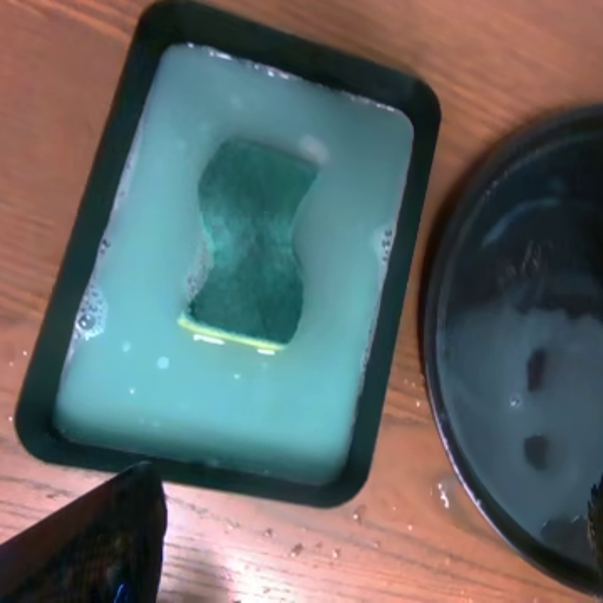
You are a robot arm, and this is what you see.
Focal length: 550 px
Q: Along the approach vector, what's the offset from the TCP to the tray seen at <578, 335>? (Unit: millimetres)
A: 273 mm from the fingertips.
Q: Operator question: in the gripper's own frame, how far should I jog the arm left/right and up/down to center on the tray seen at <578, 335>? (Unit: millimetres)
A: The sideways and vertical offset from the gripper's axis to the tray seen at <578, 335> is 145 mm to the right and 122 mm down.
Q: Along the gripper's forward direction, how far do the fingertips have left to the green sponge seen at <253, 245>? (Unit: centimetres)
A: 22.9 cm forward.
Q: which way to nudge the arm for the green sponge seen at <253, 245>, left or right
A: Easy: left.
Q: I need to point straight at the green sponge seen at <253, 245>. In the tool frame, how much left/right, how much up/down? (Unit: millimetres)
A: Move 73 mm to the left and 37 mm down.
